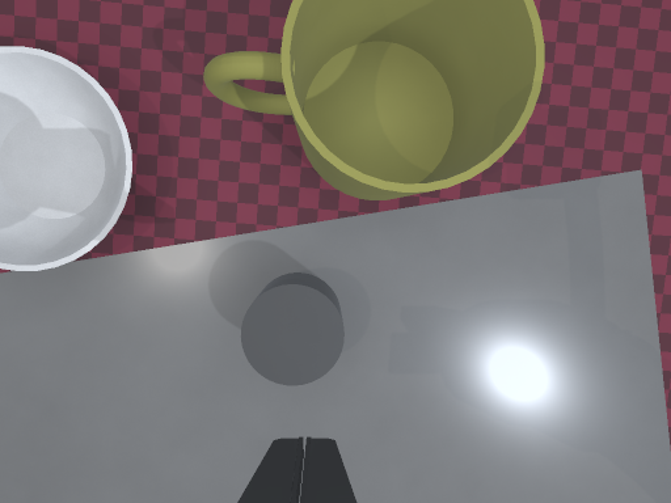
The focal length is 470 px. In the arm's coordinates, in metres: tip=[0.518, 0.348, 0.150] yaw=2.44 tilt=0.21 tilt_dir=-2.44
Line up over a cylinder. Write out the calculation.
Cylinder: pixel (294, 330)
Where the gripper would land: (313, 345)
Gap right in the picture ≈ -0.009 m
Gap up in the picture ≈ 0.006 m
Picture right, in the arm's axes = (cos(yaw), sin(yaw)) = (cos(2.44), sin(2.44)) = (-0.764, 0.645)
Picture up, in the arm's axes = (-sin(yaw), cos(yaw)) = (-0.645, -0.764)
Move = gap right × picture right + gap up × picture up = -0.009 × (-0.764, 0.645) + 0.006 × (-0.645, -0.764) = (0.003, -0.010) m
Goal = tip + move = (0.518, 0.348) + (0.003, -0.010) = (0.521, 0.338) m
Length of the move = √(0.003² + (-0.010)²) = 0.010 m
Lined up before the move (within 0.02 m)? 0.010 < 0.02, so yes
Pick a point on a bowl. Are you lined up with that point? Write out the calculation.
Bowl: pixel (57, 160)
Where the gripper would land: (313, 345)
Gap right in the picture ≈ -0.141 m
Gap up in the picture ≈ 0.094 m
Picture right, in the arm's axes = (cos(yaw), sin(yaw)) = (cos(2.44), sin(2.44)) = (-0.764, 0.645)
Picture up, in the arm's axes = (-sin(yaw), cos(yaw)) = (-0.645, -0.764)
Move = gap right × picture right + gap up × picture up = -0.141 × (-0.764, 0.645) + 0.094 × (-0.645, -0.764) = (0.047, -0.163) m
Goal = tip + move = (0.518, 0.348) + (0.047, -0.163) = (0.565, 0.185) m
Length of the move = √(0.047² + (-0.163)²) = 0.170 m
Lined up (within 0.02 m)? 0.170 ≥ 0.02, so no
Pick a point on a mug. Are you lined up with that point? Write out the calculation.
Mug: pixel (397, 88)
Where the gripper would land: (313, 345)
Gap right in the picture ≈ 0.047 m
Gap up in the picture ≈ 0.133 m
Picture right, in the arm's axes = (cos(yaw), sin(yaw)) = (cos(2.44), sin(2.44)) = (-0.764, 0.645)
Picture up, in the arm's axes = (-sin(yaw), cos(yaw)) = (-0.645, -0.764)
Move = gap right × picture right + gap up × picture up = 0.047 × (-0.764, 0.645) + 0.133 × (-0.645, -0.764) = (-0.122, -0.071) m
Goal = tip + move = (0.518, 0.348) + (-0.122, -0.071) = (0.396, 0.277) m
Length of the move = √((-0.122)² + (-0.071)²) = 0.141 m
Lined up (within 0.02 m)? 0.141 ≥ 0.02, so no
